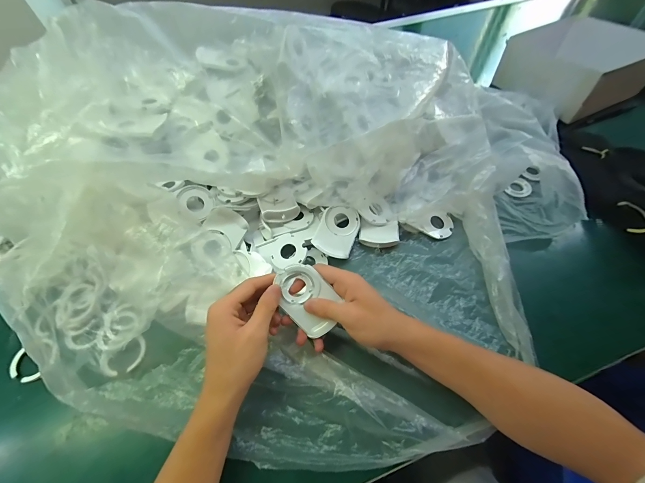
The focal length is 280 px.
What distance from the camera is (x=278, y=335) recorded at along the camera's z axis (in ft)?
1.15

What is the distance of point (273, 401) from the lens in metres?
0.32

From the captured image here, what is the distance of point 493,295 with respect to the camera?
0.37 meters

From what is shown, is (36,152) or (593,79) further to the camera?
(593,79)

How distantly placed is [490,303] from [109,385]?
1.563 ft

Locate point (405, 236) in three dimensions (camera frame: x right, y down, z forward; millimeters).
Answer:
(126, -7, 428)

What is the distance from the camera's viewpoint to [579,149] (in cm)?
47.4

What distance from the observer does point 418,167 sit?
44.7 cm

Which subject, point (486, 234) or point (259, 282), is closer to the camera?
point (259, 282)

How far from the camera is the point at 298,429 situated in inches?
12.02

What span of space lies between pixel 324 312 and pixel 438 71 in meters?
0.39

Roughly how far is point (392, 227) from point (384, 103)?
0.18 metres

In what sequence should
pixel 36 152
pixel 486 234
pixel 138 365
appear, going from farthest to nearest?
pixel 486 234 > pixel 138 365 > pixel 36 152

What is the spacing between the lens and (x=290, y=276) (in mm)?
315

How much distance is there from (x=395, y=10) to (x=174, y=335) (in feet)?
6.21

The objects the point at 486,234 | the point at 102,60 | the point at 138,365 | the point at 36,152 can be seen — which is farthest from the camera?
the point at 102,60

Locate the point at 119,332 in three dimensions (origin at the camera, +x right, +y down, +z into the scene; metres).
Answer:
(-0.258, 0.116, 0.358)

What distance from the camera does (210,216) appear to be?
404 mm

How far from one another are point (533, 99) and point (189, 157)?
2.114ft

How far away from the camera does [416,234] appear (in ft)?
1.40

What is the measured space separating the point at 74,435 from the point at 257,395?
202 mm

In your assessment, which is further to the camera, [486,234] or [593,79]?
[593,79]

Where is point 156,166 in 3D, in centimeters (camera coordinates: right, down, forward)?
(-24.1, -10.8, 40.8)
